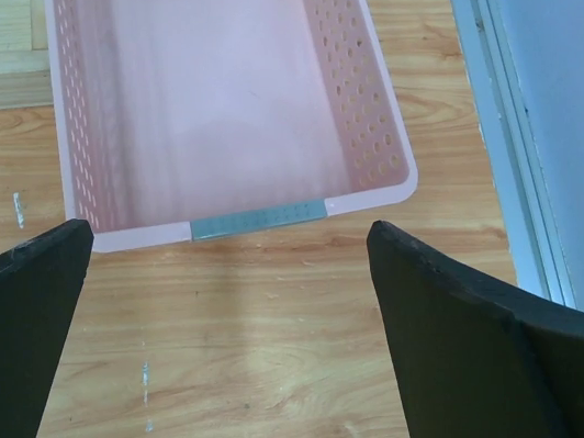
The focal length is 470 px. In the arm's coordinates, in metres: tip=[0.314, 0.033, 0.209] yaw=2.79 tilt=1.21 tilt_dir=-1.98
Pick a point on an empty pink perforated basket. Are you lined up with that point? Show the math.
Empty pink perforated basket: at (258, 221)
Spot straight below the gripper: (198, 291)
Error right in the picture ≈ 0.028 m
Error up in the picture ≈ 0.032 m
Picture right, in the arm's axes = (cos(yaw), sin(yaw)) = (cos(2.79), sin(2.79)) = (-0.939, 0.344)
Picture up, in the arm's axes = (-sin(yaw), cos(yaw)) = (-0.344, -0.939)
Move = error right * picture right + error up * picture up = 0.028 * (-0.939, 0.344) + 0.032 * (-0.344, -0.939) = (-0.037, -0.020) m
Goal = tip + move = (0.314, 0.033) + (-0.037, -0.020) = (0.277, 0.013) m
Distance to move = sqrt((-0.037)^2 + (-0.020)^2) = 0.042 m
Lined up (within 0.02 m)? 0.042 >= 0.02, so no
